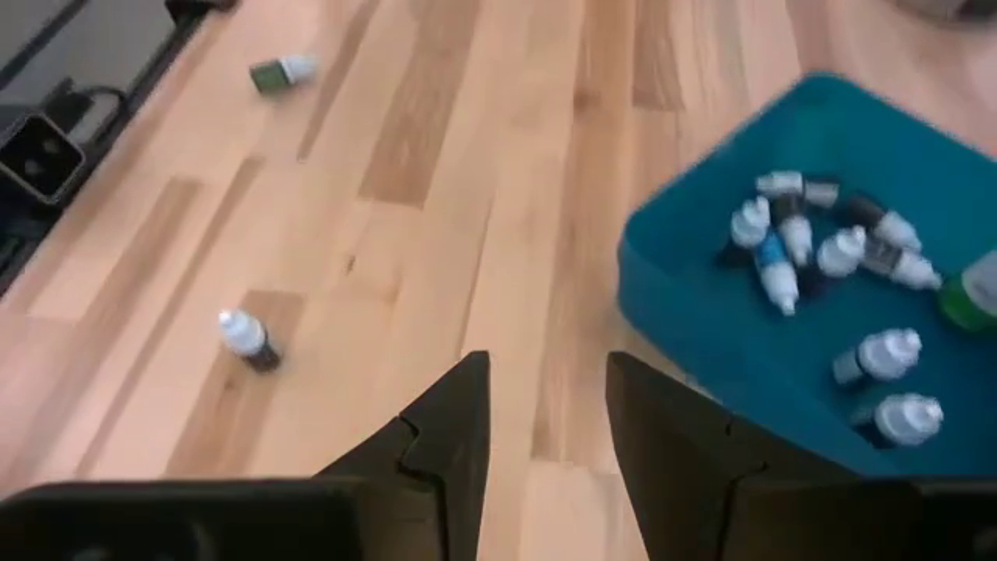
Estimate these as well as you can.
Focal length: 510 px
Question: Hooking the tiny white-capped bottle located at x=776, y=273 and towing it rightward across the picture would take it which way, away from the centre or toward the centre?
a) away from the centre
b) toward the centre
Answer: a

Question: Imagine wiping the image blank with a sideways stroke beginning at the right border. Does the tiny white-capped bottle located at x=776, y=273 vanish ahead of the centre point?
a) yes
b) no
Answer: a

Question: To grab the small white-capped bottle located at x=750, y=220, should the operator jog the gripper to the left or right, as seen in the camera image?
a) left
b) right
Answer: b

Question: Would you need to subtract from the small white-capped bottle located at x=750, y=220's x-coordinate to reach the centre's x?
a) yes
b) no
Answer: a

